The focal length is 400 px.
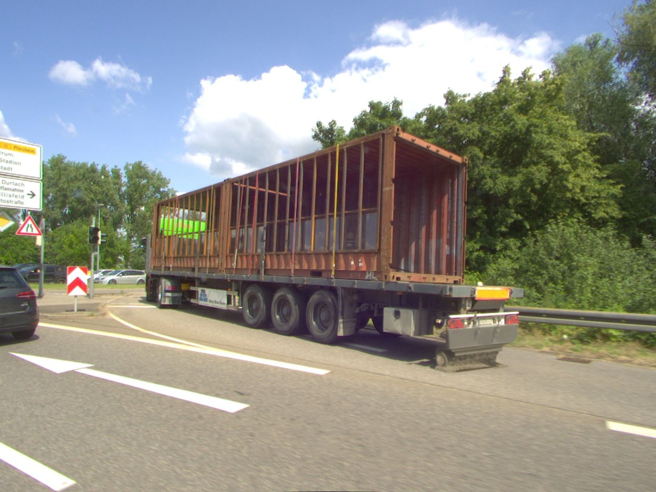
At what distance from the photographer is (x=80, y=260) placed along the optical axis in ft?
243

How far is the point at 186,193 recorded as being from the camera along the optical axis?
13553 millimetres

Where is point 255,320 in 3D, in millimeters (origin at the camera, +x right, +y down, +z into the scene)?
(-1785, 1756, 9859)

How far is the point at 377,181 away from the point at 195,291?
322 inches

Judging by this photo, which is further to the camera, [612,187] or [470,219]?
[612,187]

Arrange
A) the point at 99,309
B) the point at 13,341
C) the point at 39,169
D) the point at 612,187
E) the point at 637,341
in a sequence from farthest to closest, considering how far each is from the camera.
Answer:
1. the point at 612,187
2. the point at 39,169
3. the point at 99,309
4. the point at 637,341
5. the point at 13,341

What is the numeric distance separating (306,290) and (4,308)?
539 centimetres

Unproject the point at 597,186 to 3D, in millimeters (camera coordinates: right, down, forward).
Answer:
(13435, -2835, 20079)

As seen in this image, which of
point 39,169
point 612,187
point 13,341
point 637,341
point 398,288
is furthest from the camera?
point 612,187

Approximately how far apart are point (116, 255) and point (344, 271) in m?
80.7

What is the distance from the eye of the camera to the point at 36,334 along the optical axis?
24.5 feet

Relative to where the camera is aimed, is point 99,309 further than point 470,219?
Yes

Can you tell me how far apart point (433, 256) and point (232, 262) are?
17.2 feet

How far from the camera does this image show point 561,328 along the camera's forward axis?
9.45m

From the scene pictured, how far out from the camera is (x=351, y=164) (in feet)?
30.7

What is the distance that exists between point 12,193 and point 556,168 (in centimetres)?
2334

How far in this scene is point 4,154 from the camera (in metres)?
14.8

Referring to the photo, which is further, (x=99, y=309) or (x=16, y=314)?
(x=99, y=309)

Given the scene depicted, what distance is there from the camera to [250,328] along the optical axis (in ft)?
32.5

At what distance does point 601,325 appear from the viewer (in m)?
7.67

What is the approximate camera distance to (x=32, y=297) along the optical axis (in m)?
7.06

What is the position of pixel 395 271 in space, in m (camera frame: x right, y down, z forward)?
(1.13, 0.41, 6.69)

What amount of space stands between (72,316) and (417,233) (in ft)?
29.7
